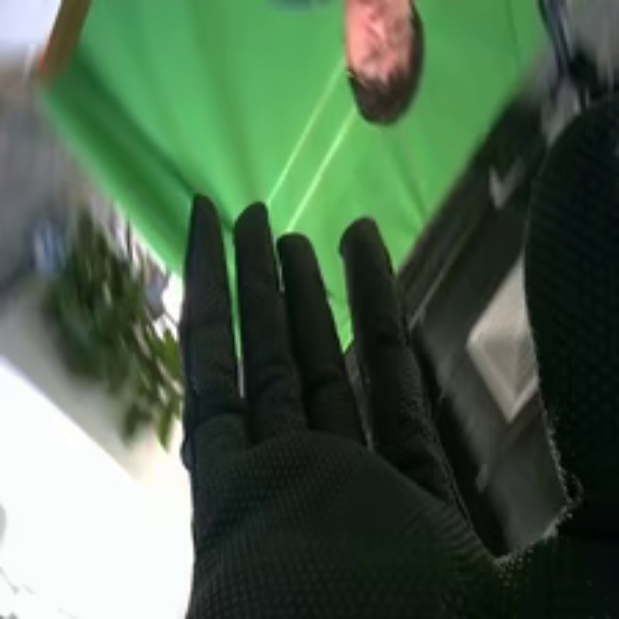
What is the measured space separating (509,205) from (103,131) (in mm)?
2442

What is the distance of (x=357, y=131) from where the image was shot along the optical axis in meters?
1.313

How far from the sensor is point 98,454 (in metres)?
2.307

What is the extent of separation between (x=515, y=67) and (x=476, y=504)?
1.322 metres

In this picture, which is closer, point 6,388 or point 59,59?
point 59,59

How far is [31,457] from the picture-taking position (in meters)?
2.166

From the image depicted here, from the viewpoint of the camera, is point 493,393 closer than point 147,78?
No

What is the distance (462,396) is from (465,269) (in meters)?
0.587

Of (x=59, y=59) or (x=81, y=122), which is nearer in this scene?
(x=59, y=59)

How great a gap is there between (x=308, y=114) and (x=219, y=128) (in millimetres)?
354

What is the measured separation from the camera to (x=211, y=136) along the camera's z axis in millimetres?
1239

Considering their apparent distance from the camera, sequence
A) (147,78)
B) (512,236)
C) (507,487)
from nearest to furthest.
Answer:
(147,78)
(507,487)
(512,236)

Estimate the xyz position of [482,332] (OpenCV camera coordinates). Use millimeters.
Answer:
(1072, 91, 1962)

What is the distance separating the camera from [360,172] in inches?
53.52

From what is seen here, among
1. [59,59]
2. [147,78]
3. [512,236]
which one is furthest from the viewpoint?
[512,236]

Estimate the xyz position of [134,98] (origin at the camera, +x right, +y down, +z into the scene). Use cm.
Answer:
(-67.7, -44.7, 117.5)

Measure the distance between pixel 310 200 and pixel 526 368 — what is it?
4.398ft

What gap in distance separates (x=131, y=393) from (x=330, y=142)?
84.05 inches

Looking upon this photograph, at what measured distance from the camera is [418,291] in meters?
2.574

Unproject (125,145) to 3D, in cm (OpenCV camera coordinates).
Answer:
(-73.3, -35.9, 121.7)

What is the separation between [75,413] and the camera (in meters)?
2.293

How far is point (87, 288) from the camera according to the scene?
2.367m

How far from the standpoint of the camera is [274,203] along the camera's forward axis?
1342mm
